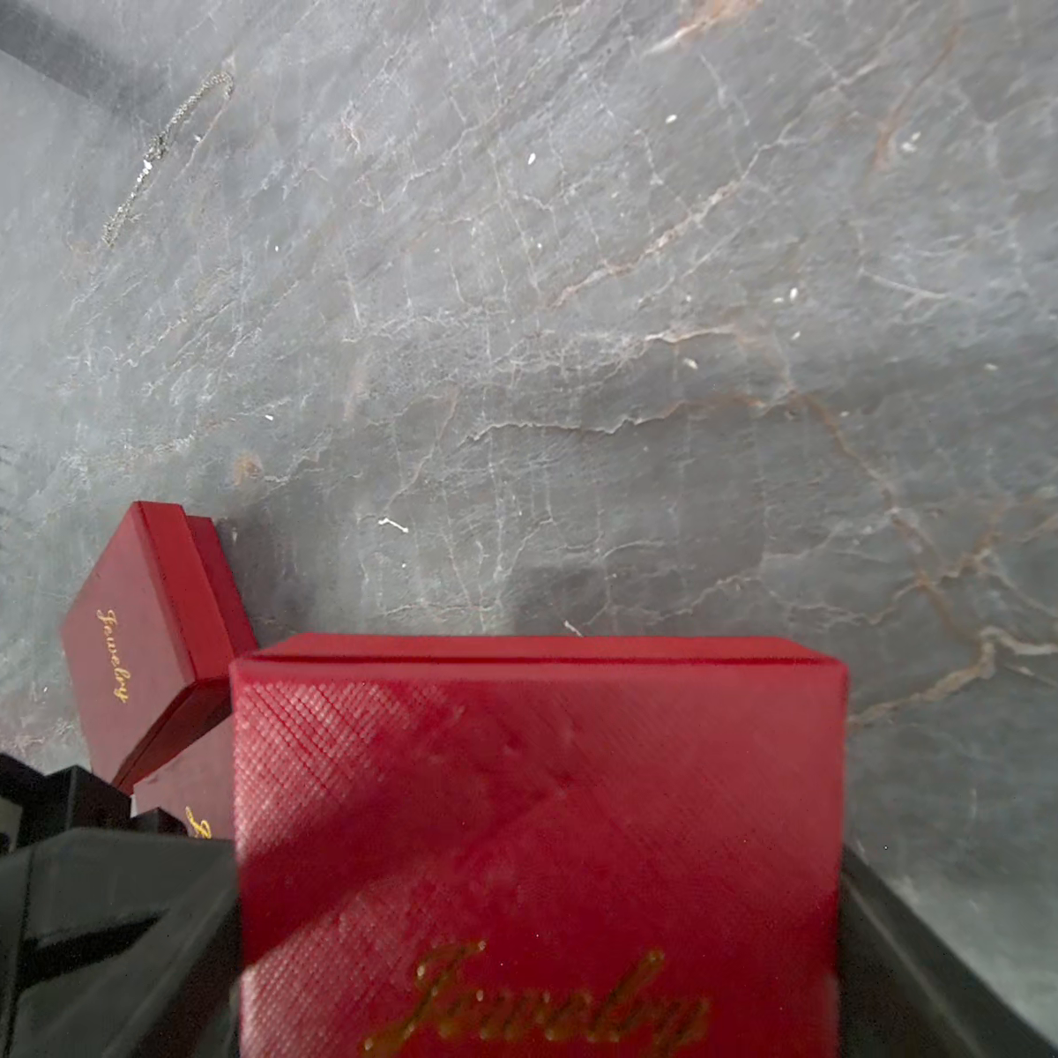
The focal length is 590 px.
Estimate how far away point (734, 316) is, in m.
0.151
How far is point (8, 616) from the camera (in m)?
0.416
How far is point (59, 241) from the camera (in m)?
0.408
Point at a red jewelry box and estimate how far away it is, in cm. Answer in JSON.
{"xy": [538, 828], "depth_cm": 7.7}
